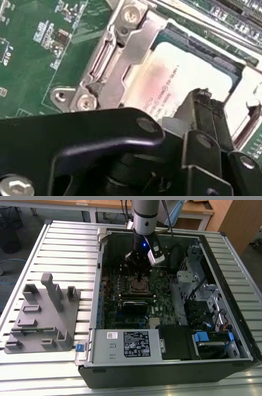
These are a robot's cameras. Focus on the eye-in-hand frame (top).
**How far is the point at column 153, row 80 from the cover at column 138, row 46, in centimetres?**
Around 1.6 cm, point to point.

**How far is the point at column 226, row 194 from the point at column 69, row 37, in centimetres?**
Around 11.2 cm, point to point.

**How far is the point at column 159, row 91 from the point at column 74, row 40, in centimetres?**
Around 4.4 cm, point to point.

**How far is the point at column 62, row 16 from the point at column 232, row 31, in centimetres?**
Around 7.5 cm, point to point.

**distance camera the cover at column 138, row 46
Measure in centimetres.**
Maybe 17.2 cm.

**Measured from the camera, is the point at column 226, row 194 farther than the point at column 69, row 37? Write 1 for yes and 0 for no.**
0

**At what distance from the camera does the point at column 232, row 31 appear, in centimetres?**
17.1 cm.

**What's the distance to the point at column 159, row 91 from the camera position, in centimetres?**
The camera is 17.7 cm from the point at column 159, row 91.

